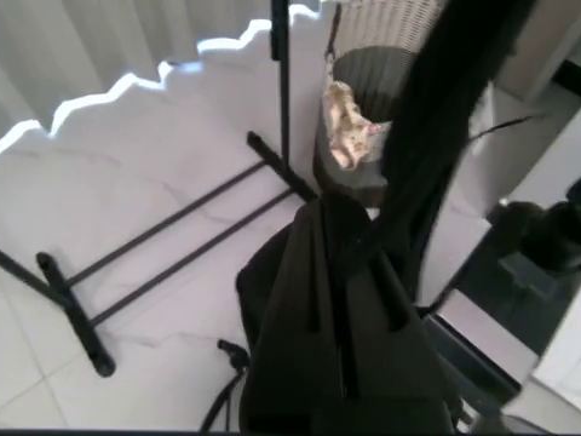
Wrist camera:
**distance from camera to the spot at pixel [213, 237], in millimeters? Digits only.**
1152

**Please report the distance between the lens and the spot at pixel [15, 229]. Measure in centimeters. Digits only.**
114.3

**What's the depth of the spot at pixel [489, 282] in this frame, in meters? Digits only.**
0.562

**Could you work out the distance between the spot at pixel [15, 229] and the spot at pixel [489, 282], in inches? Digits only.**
48.6

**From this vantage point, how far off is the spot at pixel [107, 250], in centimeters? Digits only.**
112.6

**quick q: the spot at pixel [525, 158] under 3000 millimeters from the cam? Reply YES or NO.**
YES.

